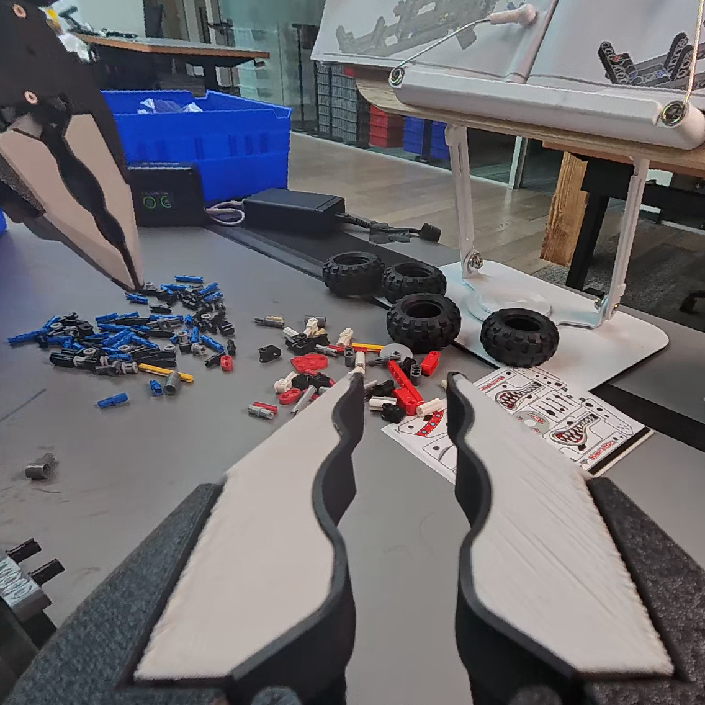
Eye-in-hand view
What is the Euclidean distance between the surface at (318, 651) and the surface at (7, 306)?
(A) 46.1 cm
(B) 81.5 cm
A
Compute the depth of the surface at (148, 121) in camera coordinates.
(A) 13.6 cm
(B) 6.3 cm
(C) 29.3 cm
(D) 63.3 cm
D
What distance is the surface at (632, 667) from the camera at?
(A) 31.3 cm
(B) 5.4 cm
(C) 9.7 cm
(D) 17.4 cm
B
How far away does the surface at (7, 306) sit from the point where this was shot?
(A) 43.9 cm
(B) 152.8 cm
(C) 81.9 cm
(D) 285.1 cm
A
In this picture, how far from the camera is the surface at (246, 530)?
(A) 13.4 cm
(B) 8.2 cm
B
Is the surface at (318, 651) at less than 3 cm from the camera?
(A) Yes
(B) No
B
